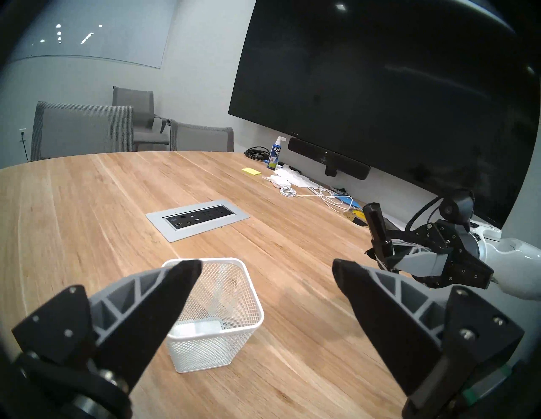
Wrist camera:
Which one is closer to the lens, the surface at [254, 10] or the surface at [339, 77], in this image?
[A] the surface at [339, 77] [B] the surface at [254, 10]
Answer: A
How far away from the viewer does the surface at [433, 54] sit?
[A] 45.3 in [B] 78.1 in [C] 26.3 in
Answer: C
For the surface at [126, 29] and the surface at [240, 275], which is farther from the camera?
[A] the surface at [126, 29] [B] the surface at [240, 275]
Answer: A
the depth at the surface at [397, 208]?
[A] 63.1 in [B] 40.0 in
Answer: B
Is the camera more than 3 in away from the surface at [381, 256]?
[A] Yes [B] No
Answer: A
